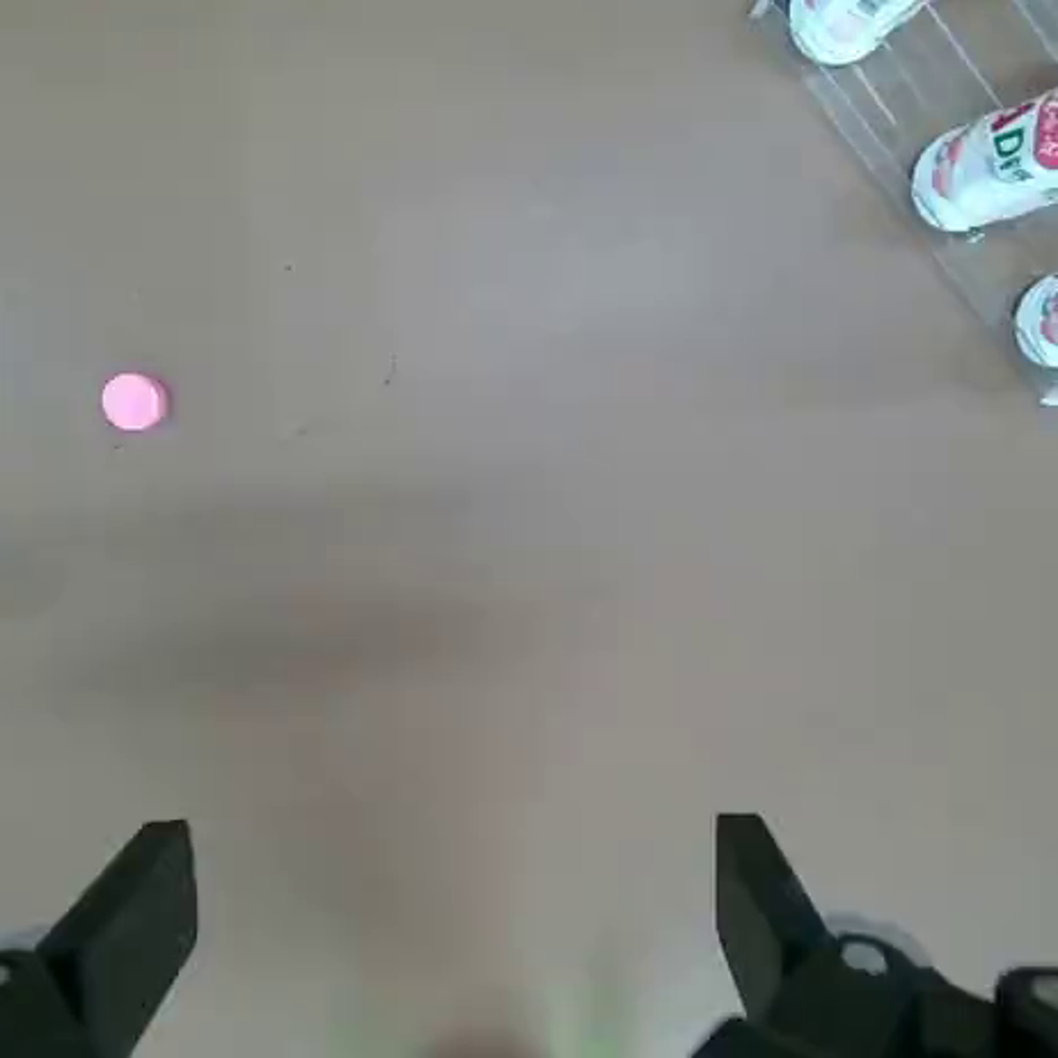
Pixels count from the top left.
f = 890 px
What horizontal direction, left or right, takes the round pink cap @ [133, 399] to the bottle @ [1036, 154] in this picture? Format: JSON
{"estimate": "right"}
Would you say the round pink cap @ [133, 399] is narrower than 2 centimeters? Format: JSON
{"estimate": false}
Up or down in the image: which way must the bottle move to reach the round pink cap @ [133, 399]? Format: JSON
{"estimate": "down"}
